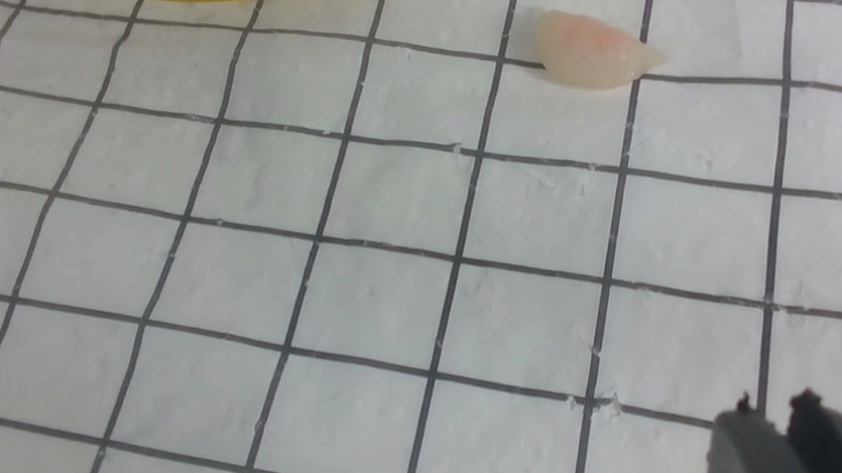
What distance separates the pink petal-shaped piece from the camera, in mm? About 326 mm.
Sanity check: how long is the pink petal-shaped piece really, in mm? 43 mm.
